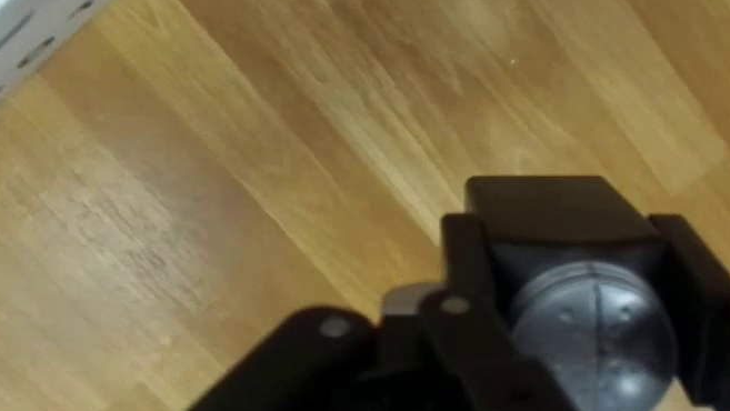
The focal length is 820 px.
**Straight-line distance, the point at (616, 71) to the point at (453, 177), in centimetres? Reply in plain English.**
Just about 6.9 centimeters.

**Straight-line distance, the point at (448, 142) to the point at (45, 224), in centimetres? Reply in plain English.**
Just about 14.5 centimeters.

**Straight-line distance, the point at (333, 340) to the point at (418, 168), in centimetres? Reply in plain English.**
Just about 18.0 centimeters.

**How far is the point at (453, 177) from me, looking through this camera, in centimetres? Reply in plain English.**
Depth: 29.4 centimeters.

